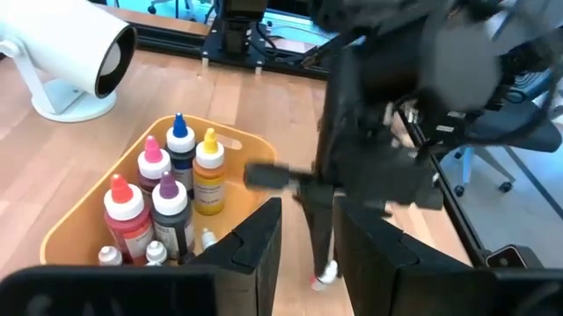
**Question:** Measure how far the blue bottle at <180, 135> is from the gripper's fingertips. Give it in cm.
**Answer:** Approximately 21.1cm

